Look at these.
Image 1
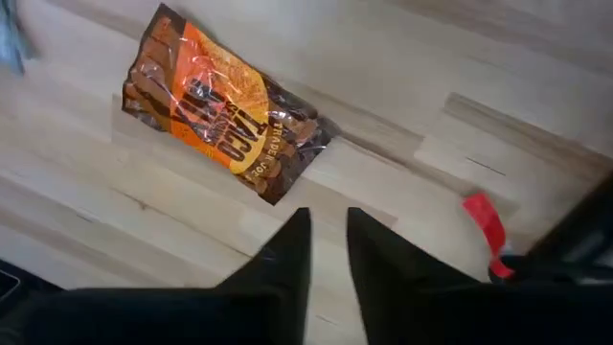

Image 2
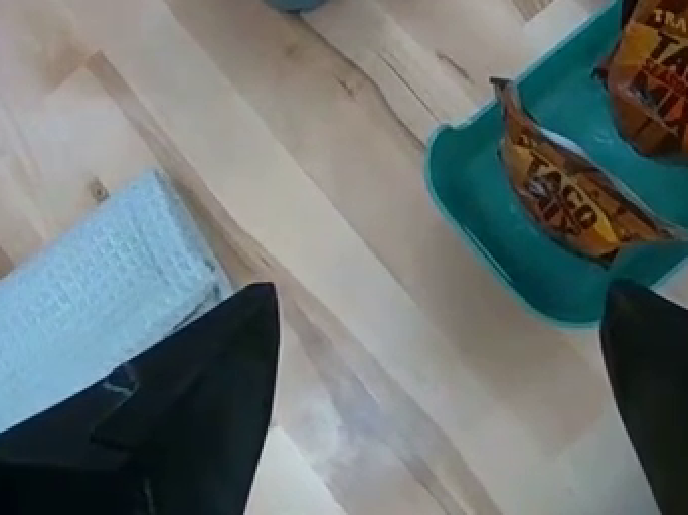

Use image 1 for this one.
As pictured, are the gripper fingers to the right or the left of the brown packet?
right
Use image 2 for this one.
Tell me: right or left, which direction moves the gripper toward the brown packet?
right
